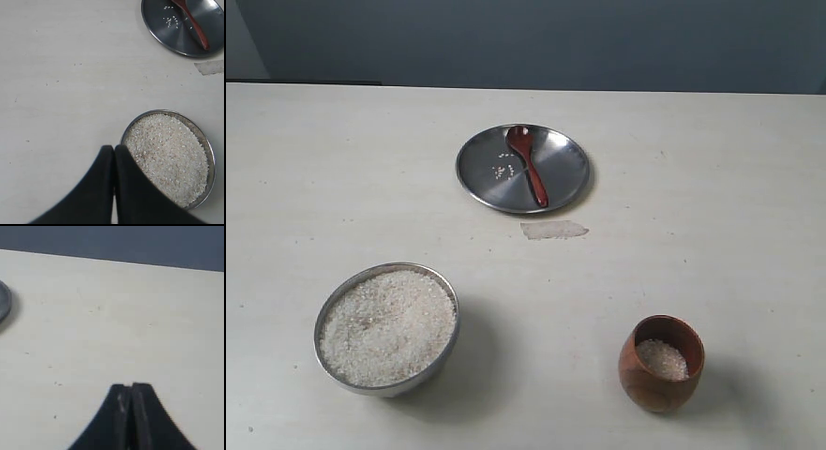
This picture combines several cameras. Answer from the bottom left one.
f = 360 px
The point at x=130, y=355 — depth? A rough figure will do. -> 46 centimetres
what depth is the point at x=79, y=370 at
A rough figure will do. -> 44 centimetres
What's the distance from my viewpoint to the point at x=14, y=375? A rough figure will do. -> 43 centimetres
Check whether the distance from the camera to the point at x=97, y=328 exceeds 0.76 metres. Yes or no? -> no
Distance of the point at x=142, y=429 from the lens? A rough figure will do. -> 9 centimetres
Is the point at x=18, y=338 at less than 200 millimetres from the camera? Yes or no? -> no
